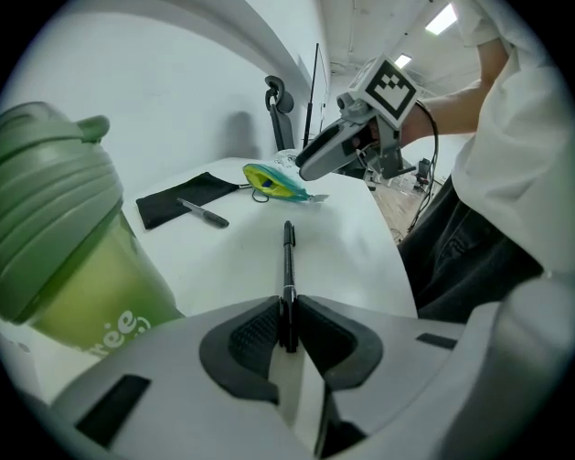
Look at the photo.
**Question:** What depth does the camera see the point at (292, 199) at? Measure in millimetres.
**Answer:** 263 mm, roughly.

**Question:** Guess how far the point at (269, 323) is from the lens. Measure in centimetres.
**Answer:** 8.4 cm or so.

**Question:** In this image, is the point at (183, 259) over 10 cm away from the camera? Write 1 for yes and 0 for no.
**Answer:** 1

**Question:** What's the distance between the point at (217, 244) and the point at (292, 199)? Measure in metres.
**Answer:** The distance is about 0.161 m.

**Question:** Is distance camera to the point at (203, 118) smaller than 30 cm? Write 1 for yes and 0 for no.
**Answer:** 0

